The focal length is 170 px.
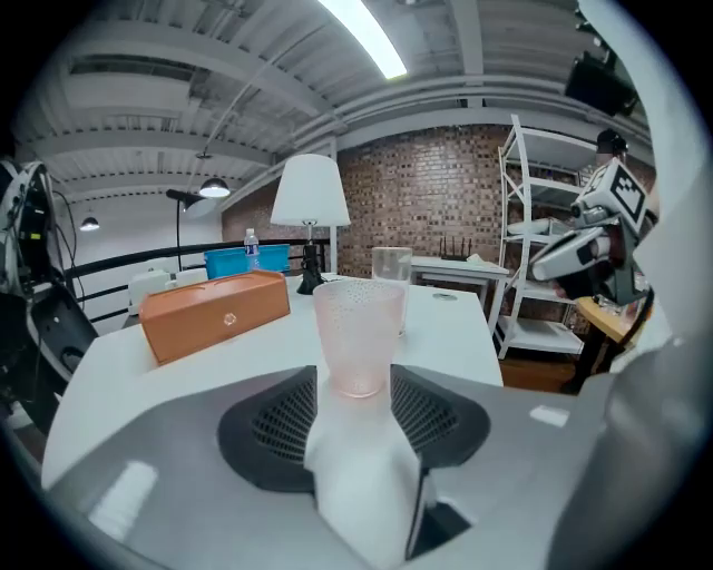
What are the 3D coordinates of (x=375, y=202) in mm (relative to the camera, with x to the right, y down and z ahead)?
(266, -1104, 2113)

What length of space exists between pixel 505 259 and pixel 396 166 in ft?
5.600

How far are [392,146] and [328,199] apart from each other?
2251 mm

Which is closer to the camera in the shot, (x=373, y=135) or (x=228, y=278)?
(x=228, y=278)

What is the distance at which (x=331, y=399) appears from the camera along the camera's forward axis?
0.142 meters

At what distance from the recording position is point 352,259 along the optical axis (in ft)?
8.091

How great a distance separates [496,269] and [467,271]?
21.8 cm

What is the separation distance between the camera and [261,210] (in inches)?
139.70

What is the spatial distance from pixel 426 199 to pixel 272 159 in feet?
11.118

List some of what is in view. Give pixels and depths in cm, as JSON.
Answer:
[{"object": "pink cup", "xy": [359, 334], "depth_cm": 12.1}]

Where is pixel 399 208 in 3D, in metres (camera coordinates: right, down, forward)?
(0.544, -0.952, 1.976)

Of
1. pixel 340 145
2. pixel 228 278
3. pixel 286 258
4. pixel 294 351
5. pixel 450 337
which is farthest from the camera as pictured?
pixel 340 145

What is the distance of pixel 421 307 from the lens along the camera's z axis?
36.2 centimetres

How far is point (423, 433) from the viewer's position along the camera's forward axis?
0.074m

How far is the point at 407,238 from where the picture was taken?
1.998m

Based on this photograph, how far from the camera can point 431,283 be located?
1.902 m

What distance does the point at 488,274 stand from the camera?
1.033 meters

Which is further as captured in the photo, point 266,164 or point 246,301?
point 266,164
